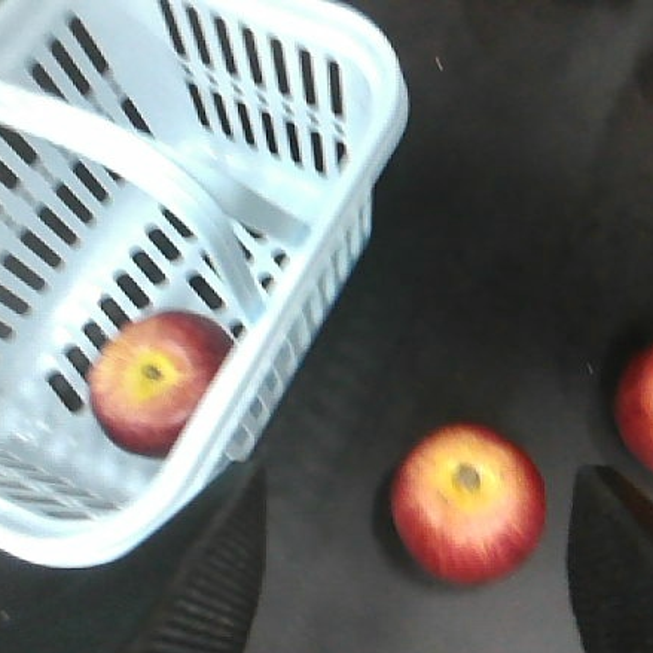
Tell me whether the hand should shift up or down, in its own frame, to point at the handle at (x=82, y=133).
up
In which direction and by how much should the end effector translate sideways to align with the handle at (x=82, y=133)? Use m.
left: 0.102
